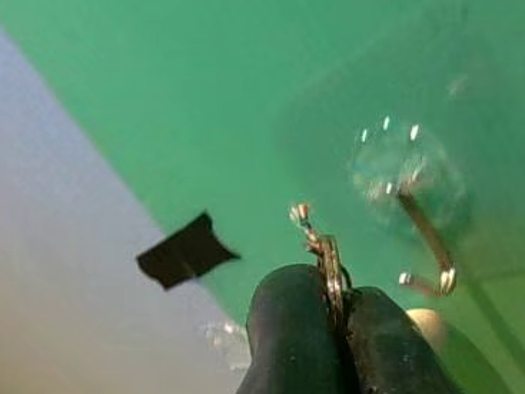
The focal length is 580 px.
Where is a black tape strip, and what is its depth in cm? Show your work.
Position in the image: (193, 250)
Endpoints: (171, 235), (198, 275)
Size in pixels = sqrt((198 - 171)^2 + (275 - 235)^2) = 48 px
Actual size: about 1.9 cm
Distance from the camera = focal length * actual size / size in pixels = 580 * 1.9 / 48 = 23.0 cm
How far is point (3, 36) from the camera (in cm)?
21.3
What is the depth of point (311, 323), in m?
0.078
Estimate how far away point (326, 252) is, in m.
0.109
